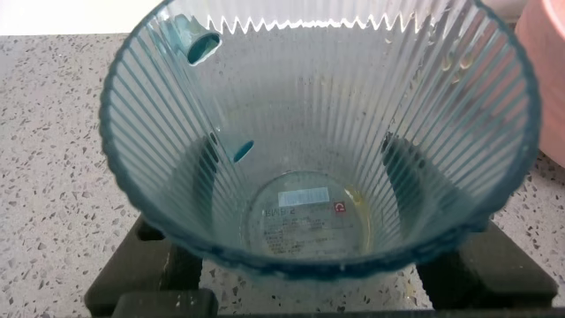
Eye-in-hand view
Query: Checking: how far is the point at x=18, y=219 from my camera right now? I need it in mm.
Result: approximately 159 mm
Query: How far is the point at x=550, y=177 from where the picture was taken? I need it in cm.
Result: approximately 15.9 cm
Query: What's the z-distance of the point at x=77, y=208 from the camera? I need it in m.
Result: approximately 0.161 m
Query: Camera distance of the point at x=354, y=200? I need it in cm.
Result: approximately 14.4 cm
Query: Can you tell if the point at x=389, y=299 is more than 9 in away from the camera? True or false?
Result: false
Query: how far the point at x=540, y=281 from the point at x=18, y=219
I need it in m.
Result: approximately 0.226 m
